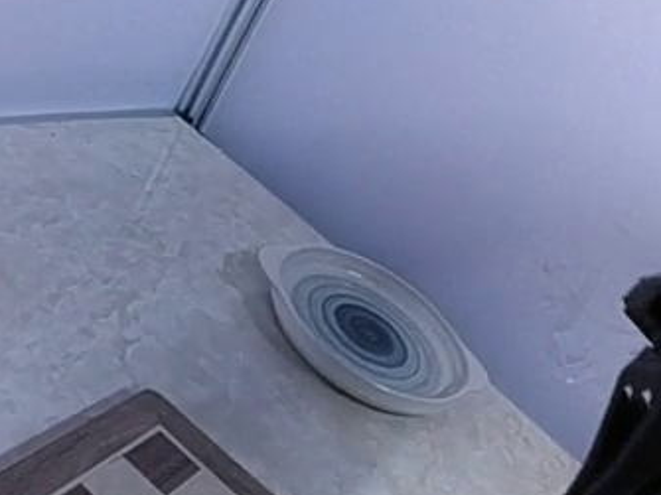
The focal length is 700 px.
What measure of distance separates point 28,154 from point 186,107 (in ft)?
1.037

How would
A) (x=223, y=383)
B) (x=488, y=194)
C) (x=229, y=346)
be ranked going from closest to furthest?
(x=223, y=383)
(x=229, y=346)
(x=488, y=194)

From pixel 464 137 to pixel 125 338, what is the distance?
423 millimetres

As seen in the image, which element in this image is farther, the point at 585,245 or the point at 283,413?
the point at 585,245

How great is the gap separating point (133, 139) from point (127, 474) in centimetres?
42.9

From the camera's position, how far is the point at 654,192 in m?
0.621

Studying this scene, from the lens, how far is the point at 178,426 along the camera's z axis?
35.6 cm

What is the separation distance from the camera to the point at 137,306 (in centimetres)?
46.1

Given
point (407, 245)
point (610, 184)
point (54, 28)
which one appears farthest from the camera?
point (407, 245)

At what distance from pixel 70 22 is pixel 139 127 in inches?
5.44

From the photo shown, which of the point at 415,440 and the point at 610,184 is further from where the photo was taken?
the point at 610,184

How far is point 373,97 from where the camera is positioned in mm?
748

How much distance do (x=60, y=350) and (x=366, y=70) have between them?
1.586 ft

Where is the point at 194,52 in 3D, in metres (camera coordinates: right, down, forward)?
(-0.155, -0.229, 0.781)

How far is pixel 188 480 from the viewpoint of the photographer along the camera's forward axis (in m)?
0.329

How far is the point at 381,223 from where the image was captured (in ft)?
2.529

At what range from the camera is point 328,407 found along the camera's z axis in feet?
1.586

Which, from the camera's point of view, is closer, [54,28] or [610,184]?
[54,28]

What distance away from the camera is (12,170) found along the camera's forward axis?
515mm

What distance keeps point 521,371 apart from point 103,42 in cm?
54.7

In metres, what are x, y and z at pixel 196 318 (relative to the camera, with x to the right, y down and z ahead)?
(-0.095, 0.050, 0.487)

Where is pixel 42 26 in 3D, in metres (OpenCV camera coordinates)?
(-0.255, -0.205, 0.573)

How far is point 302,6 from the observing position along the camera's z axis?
0.772 metres
